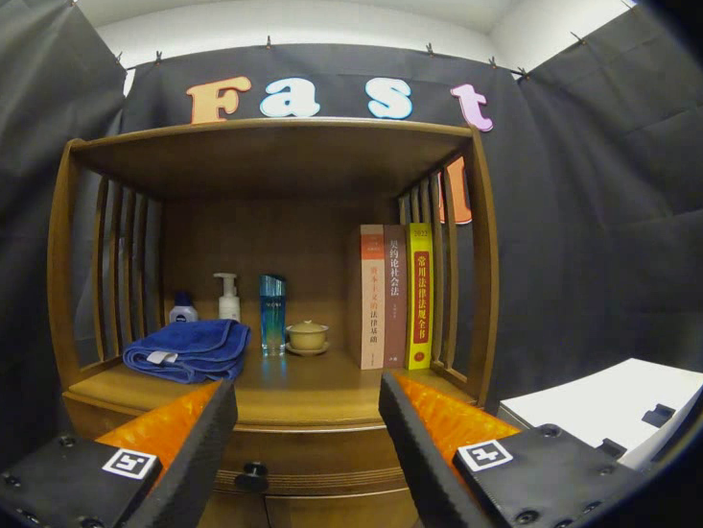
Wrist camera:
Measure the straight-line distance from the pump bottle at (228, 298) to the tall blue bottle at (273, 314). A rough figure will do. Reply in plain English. Estimated: 105 mm.
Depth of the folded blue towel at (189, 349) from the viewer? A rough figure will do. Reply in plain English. 420 mm from the camera.
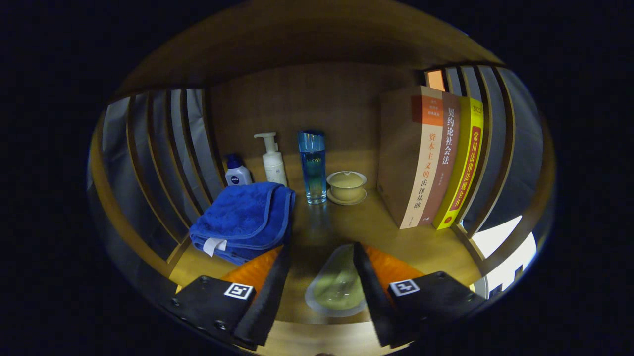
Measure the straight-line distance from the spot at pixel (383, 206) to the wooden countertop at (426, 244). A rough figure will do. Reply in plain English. Estimated: 148 mm.
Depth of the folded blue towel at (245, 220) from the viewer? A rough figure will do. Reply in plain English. 225 mm from the camera.
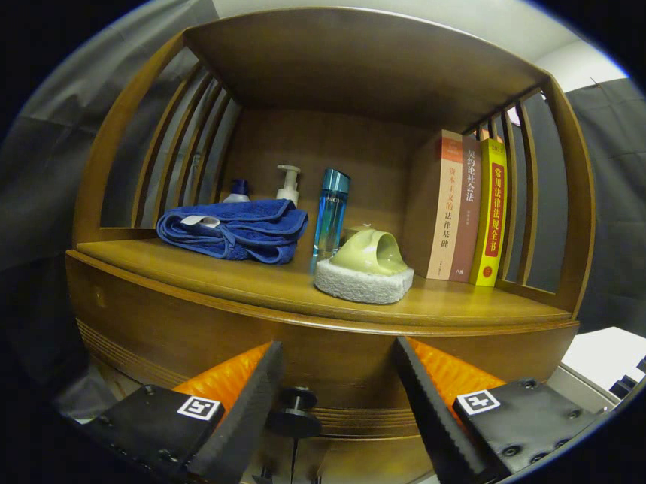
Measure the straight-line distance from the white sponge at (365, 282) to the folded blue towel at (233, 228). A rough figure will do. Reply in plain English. Estimated: 180 mm.
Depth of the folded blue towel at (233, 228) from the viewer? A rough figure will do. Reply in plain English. 283 mm from the camera.
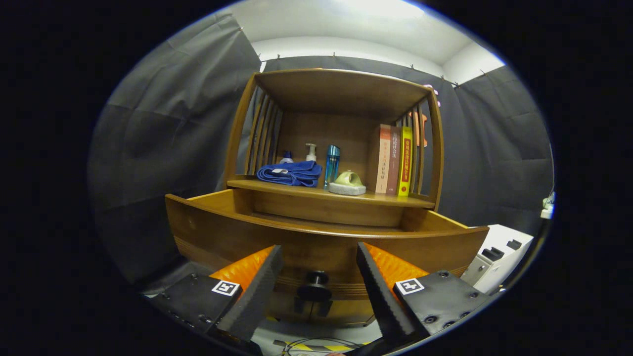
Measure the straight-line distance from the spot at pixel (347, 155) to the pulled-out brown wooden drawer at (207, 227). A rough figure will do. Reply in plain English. Estimated: 649 mm.
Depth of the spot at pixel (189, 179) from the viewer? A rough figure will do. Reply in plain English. 672 mm from the camera.
